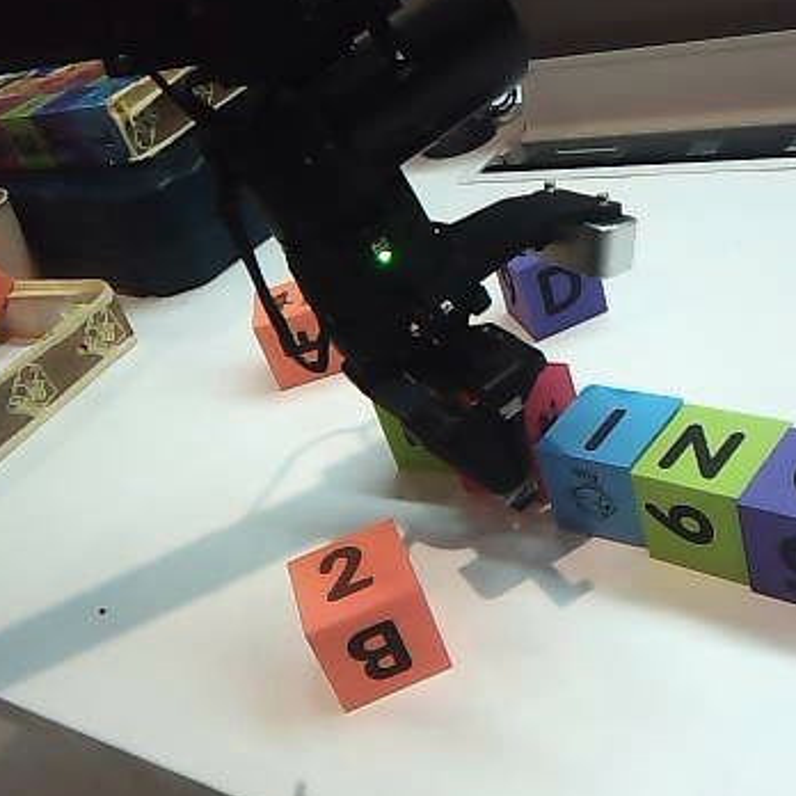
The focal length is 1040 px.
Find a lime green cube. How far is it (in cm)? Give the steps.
Location: (694, 472)
Endpoints: (679, 563), (720, 411)
Apparent size = sqrt((720 - 679)^2 + (563 - 411)^2) = 157 px
True size ≈ 6.8 cm
Depth = focal length * true size / apparent size = 1040 * 6.8 / 157 = 45.0 cm
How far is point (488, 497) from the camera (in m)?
0.530
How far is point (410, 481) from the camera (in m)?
0.561
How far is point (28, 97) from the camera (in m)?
0.945
